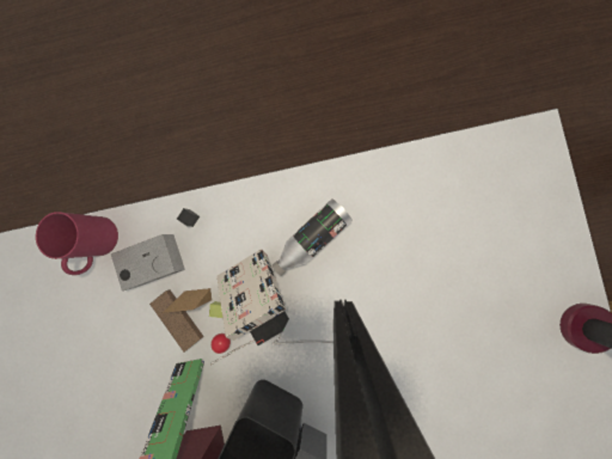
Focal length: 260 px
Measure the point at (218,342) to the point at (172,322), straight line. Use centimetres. 11.6
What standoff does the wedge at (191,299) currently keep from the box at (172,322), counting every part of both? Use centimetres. 0.9
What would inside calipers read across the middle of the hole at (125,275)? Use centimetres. 2.4
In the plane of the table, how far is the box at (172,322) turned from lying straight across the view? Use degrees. 52
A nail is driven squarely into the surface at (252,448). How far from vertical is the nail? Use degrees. 0
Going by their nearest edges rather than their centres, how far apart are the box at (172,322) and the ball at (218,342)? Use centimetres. 2.6
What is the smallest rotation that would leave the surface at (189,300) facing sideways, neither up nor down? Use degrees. 18
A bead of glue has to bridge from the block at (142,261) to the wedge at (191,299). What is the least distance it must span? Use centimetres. 4.4
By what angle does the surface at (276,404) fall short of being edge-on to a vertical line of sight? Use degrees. 0
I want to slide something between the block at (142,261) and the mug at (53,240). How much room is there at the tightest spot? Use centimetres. 2.8
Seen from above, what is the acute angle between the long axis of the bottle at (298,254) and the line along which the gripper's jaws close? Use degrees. 44
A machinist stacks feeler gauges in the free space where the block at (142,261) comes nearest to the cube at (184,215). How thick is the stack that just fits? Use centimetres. 3.9
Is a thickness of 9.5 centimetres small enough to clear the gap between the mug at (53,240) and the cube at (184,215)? yes
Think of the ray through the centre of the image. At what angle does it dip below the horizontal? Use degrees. 84
